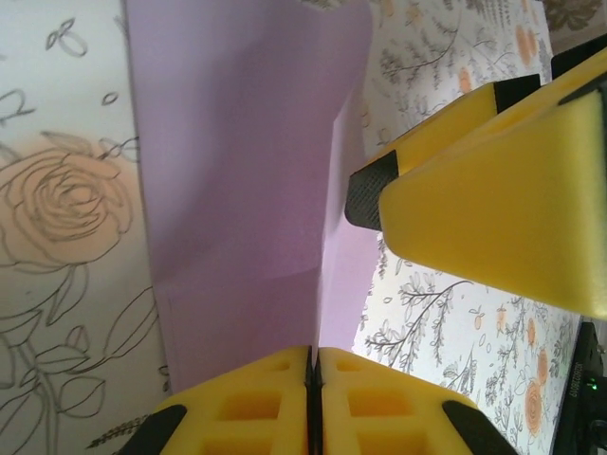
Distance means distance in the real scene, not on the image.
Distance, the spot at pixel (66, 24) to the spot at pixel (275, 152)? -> Close to 65 millimetres.
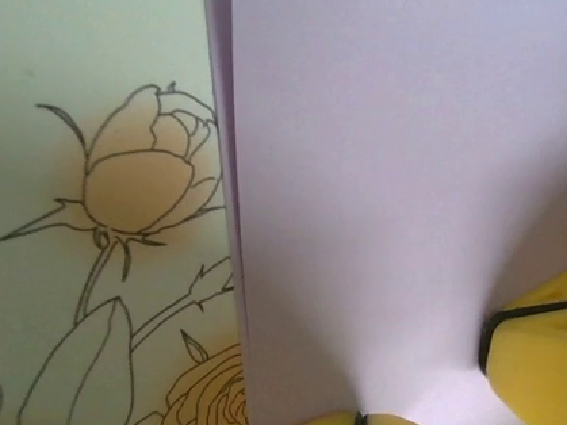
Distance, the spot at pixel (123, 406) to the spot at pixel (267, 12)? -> Close to 54 millimetres.
